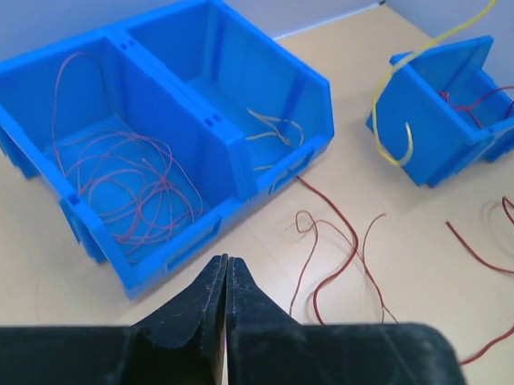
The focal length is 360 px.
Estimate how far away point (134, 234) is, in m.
0.384
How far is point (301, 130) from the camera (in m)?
0.456
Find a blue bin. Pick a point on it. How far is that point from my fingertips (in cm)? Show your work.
Where the fingertips would meet: at (227, 263), depth ≈ 14.9 cm
Blue bin: at (116, 88), depth ≈ 41.7 cm
Ahead = object depth - fingertip depth = 41.7 - 14.9 = 26.8 cm
Right of the fingertips ≈ -14.1 cm
Down from the fingertips ≈ -17.5 cm
Straight-line distance = √(ahead² + right² + down²) = √(26.8² + (-14.1)² + (-17.5)²) = 35.0 cm
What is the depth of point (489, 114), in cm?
57.8
